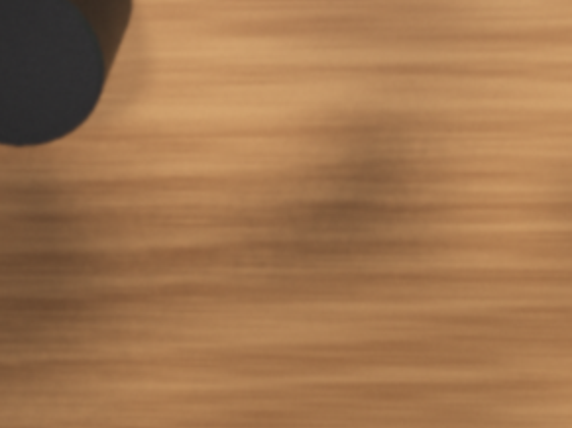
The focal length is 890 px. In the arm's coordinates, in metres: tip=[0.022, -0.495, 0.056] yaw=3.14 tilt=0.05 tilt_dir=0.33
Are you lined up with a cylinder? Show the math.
Cylinder: at (24, 32)
Spot straight below the gripper: (258, 11)
Gap right in the picture ≈ -0.039 m
Gap up in the picture ≈ 0.010 m (measured in the arm's xy plane; from this camera angle, the point appears below the landing spot)
Picture right, in the arm's axes = (cos(yaw), sin(yaw)) = (cos(3.14), sin(3.14)) = (-1.000, 0.002)
Picture up, in the arm's axes = (-sin(yaw), cos(yaw)) = (-0.002, -1.000)
Move = gap right × picture right + gap up × picture up = -0.039 × (-1.000, 0.002) + 0.010 × (-0.002, -1.000) = (0.039, -0.010) m
Target = tip + move = (0.022, -0.495) + (0.039, -0.010) = (0.061, -0.505) m
Distance to move = √(0.039² + (-0.010)²) = 0.040 m
Lined up (within 0.02 m)? 0.040 ≥ 0.02, so no
